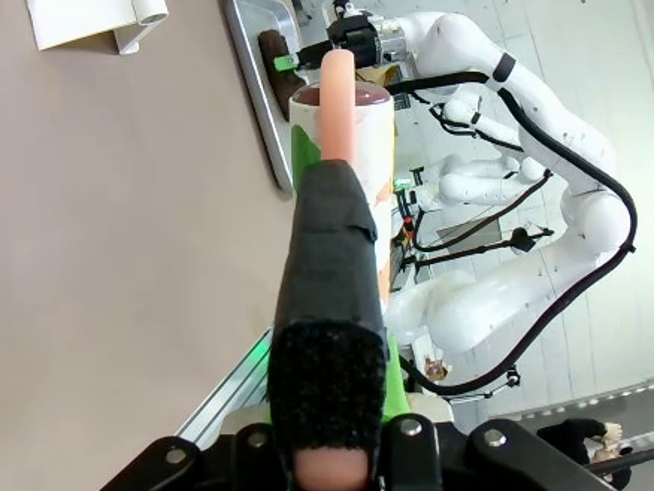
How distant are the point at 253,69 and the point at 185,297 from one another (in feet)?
1.35

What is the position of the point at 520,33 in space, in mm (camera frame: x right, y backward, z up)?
(1416, -3549, 1532)

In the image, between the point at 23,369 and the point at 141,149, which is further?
the point at 141,149

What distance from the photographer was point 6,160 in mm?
334

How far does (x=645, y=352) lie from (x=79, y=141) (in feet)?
15.07

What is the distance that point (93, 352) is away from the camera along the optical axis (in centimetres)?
38.6

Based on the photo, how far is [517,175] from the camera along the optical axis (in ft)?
7.28

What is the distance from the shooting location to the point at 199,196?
23.59 inches

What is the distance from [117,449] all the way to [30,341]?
11.9 centimetres

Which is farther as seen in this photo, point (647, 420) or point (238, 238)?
point (647, 420)

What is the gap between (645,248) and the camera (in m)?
3.66

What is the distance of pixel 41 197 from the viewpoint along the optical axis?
0.36m

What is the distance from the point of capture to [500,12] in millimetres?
3540

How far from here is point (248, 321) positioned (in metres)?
0.65

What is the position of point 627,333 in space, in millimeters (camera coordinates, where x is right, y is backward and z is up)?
(2447, -3888, -721)

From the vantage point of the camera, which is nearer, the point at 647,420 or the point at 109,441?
the point at 109,441

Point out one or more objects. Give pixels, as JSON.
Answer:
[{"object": "roller", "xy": [345, 120]}]

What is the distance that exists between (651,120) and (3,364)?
13.579ft
